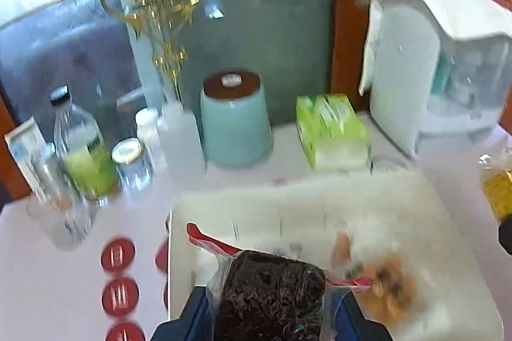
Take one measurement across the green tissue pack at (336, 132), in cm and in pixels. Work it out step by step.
Physical size ≈ 11.3 cm
Endpoints: (299, 136), (369, 130)
Size in pixels = √((369 - 299)² + (136 - 130)²) = 70 px
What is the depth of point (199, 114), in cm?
49.2
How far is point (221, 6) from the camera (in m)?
0.416
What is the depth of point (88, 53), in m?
0.390
